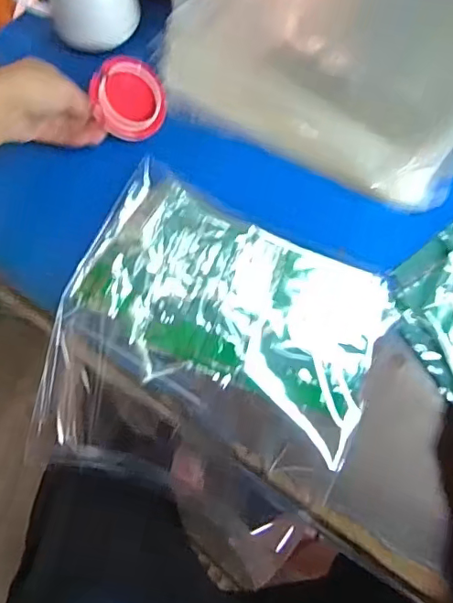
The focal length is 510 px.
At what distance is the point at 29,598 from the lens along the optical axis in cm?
53.0

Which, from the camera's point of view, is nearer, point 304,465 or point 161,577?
point 304,465

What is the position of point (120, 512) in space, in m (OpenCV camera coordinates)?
(-0.121, 0.240, 0.581)

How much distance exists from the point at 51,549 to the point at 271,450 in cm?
28.5

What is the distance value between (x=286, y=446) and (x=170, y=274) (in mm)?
189

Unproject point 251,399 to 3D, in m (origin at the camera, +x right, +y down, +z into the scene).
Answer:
(0.022, 0.089, 0.467)

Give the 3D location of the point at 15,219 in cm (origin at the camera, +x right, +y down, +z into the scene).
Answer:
(-24.2, -9.4, 59.1)

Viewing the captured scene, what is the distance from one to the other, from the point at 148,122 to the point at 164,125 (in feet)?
0.066

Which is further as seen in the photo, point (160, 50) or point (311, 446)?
point (160, 50)

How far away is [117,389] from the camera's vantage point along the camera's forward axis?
18.88 inches

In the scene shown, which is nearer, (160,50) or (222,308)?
(222,308)

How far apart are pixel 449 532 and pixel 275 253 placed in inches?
11.30

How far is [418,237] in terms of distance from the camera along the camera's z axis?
0.527 meters

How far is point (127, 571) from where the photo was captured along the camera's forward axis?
0.559 m

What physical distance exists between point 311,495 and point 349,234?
0.845 feet

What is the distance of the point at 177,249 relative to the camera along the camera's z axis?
1.608 feet

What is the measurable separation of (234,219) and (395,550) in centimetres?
33.0

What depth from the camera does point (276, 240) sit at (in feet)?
1.619

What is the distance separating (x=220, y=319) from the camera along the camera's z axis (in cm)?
47.6

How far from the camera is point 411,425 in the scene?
475mm

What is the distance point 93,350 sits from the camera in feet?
1.556
